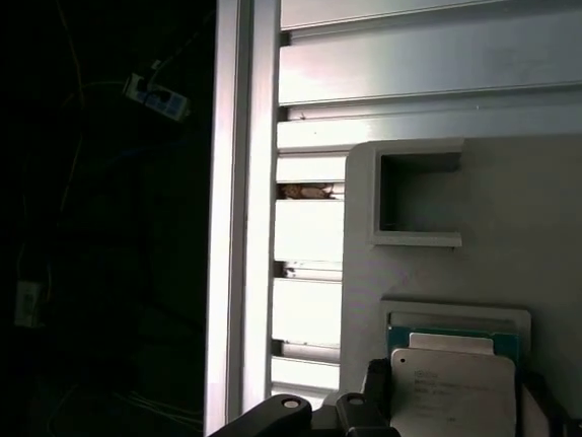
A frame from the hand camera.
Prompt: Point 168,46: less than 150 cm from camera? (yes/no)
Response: yes

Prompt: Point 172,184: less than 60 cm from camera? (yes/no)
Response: no

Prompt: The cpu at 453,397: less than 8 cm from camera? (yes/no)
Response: no

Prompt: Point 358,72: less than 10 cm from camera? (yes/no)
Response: no

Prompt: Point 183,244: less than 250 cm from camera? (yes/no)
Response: yes

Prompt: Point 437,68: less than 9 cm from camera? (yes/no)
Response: no

